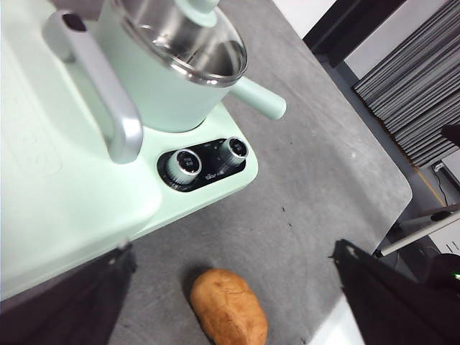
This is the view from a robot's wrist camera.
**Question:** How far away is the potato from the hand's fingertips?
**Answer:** Right now, the potato is 22.0 cm from the gripper tips.

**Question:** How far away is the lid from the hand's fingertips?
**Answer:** Right now, the lid is 27.2 cm from the gripper tips.

